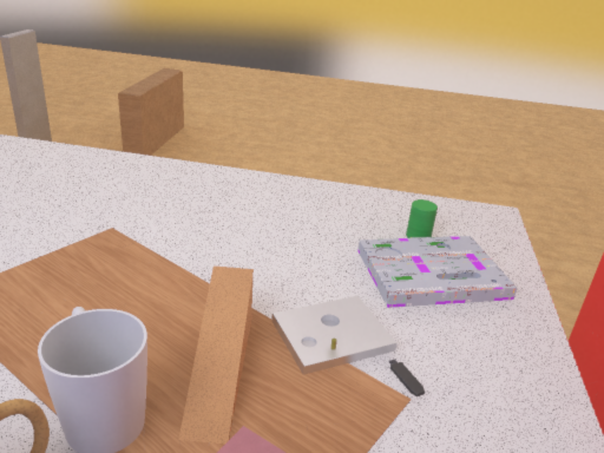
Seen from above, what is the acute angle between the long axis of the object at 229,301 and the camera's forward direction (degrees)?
0

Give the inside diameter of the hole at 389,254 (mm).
36

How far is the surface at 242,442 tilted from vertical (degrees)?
90

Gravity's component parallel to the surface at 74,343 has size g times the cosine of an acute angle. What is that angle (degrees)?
4

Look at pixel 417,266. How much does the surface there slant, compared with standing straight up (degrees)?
90

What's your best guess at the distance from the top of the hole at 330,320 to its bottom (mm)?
8

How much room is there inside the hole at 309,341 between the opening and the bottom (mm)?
4

